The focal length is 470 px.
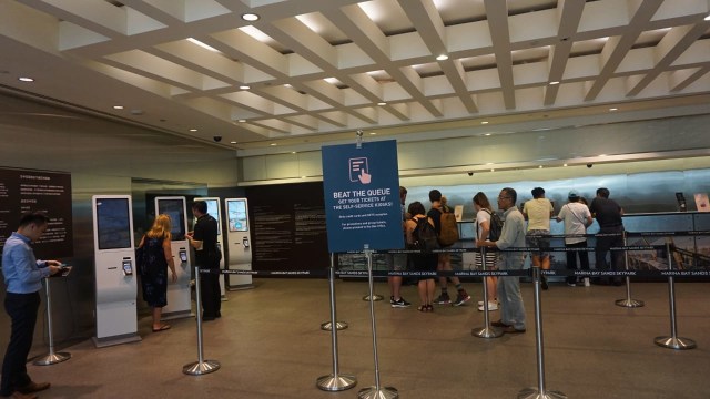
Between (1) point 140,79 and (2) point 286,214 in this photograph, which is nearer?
(1) point 140,79

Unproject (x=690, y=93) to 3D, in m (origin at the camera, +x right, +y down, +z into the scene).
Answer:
(5.15, -1.63, 7.27)

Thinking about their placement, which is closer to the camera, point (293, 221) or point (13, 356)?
point (13, 356)

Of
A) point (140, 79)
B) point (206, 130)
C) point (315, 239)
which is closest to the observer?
point (140, 79)

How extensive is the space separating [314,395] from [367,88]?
4.23m

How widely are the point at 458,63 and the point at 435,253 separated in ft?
8.38

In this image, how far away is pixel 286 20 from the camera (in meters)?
4.54

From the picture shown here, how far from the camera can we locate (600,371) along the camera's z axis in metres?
4.07

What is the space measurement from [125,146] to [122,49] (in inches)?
132

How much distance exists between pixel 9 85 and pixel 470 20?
5278 mm

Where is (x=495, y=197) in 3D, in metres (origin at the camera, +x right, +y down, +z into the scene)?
(3.06, -0.04, 10.31)

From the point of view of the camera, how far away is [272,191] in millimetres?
10953

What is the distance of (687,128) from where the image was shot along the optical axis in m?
8.17

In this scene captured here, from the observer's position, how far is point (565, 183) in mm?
9961

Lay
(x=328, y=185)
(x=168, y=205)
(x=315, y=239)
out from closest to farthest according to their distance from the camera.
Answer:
1. (x=328, y=185)
2. (x=168, y=205)
3. (x=315, y=239)

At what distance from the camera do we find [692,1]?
14.0ft

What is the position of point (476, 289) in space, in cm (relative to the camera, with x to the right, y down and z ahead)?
(211, 157, 820)

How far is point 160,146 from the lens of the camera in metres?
8.37

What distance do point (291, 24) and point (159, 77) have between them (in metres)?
1.87

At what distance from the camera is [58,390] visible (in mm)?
4309

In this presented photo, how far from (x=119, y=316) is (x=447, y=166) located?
249 inches

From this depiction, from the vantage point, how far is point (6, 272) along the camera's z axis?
13.5 feet

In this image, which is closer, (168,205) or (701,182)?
(168,205)
